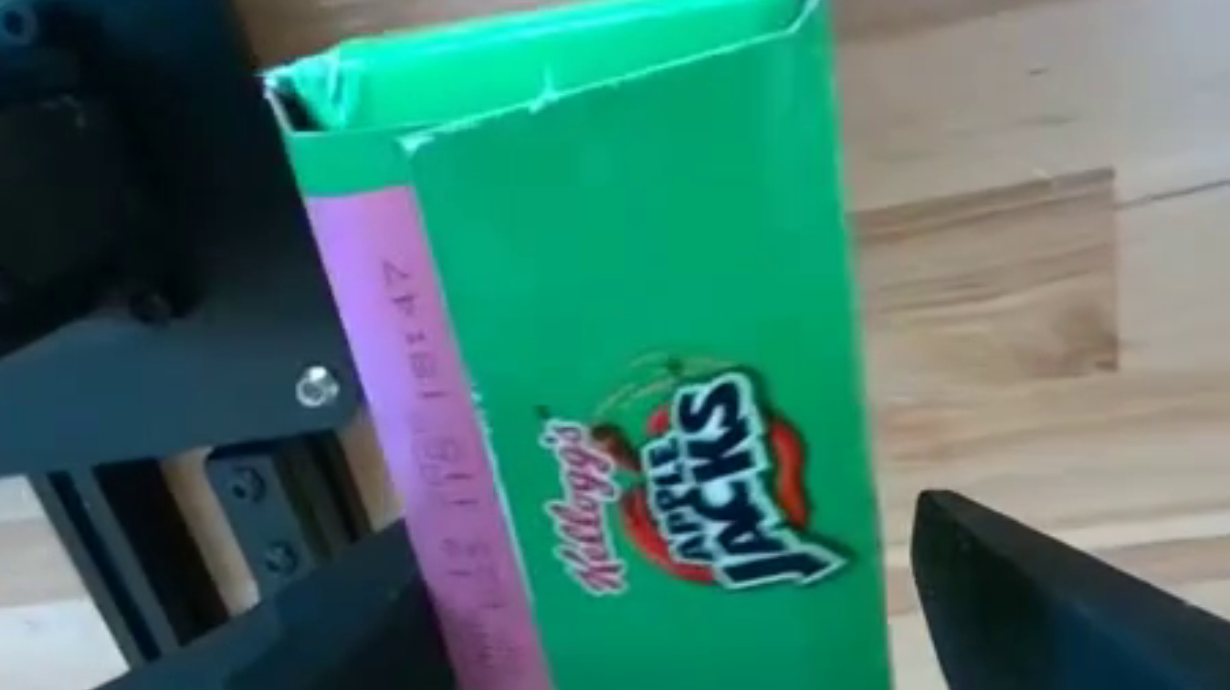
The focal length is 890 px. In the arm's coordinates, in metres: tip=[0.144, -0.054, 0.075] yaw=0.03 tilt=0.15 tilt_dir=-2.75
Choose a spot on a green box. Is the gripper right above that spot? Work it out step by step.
Green box: pixel (625, 373)
Going straight down, the gripper lands at: (712, 533)
Error right in the image ≈ -0.005 m
Error up in the image ≈ 0.035 m
Image right, in the arm's axes = (cos(yaw), sin(yaw)) = (cos(0.03), sin(0.03)) = (1.000, 0.030)
Image up, in the arm's axes = (-sin(yaw), cos(yaw)) = (-0.030, 1.000)
Move = error right × image right + error up × image up = -0.005 × (1.000, 0.030) + 0.035 × (-0.030, 1.000) = (-0.006, 0.035) m
Target = tip + move = (0.144, -0.054) + (-0.006, 0.035) = (0.138, -0.019) m
Distance to move = √((-0.006)² + 0.035²) = 0.036 m
Lined up (within 0.02 m)? 0.036 ≥ 0.02, so no
